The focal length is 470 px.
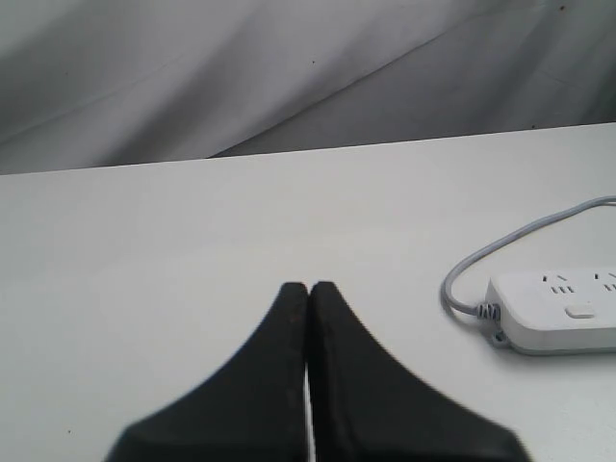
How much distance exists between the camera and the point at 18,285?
1.467ft

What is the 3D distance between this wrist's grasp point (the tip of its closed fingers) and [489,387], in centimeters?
25.9

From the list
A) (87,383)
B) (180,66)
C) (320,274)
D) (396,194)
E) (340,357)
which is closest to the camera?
(340,357)

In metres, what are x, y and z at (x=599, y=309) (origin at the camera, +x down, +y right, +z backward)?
(0.072, 0.212, -0.347)

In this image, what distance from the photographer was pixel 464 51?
3.201 ft

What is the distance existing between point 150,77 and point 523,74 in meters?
0.769

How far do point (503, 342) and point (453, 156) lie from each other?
352 mm

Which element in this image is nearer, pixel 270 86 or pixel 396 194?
pixel 396 194

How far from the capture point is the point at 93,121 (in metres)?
0.844

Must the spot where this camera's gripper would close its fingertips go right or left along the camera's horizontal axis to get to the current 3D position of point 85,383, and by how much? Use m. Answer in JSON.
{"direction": "left", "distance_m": 0.161}

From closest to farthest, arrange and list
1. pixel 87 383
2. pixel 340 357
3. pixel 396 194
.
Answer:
pixel 340 357 < pixel 87 383 < pixel 396 194

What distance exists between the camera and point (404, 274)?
43.8 cm

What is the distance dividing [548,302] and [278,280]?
221mm

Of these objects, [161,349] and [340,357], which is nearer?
[340,357]

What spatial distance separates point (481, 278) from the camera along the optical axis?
0.429 m

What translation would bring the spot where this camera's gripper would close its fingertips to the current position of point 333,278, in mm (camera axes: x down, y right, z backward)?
(32, 24, -317)

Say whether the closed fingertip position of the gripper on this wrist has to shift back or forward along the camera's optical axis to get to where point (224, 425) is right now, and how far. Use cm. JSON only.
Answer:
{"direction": "back", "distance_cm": 6.2}

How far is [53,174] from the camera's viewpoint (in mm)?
655

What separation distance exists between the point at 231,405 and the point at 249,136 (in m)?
0.899

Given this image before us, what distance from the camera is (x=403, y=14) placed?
35.71 inches

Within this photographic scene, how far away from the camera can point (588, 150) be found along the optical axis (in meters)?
0.657

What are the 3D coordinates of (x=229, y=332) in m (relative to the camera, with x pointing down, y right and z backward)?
(0.099, -0.062, -0.383)

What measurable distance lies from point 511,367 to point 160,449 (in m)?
0.345

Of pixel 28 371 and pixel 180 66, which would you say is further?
pixel 180 66

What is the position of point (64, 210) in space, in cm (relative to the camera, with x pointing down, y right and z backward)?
(0.1, -28.7, -56.8)

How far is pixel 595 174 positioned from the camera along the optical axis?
593 millimetres

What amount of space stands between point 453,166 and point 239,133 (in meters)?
0.455
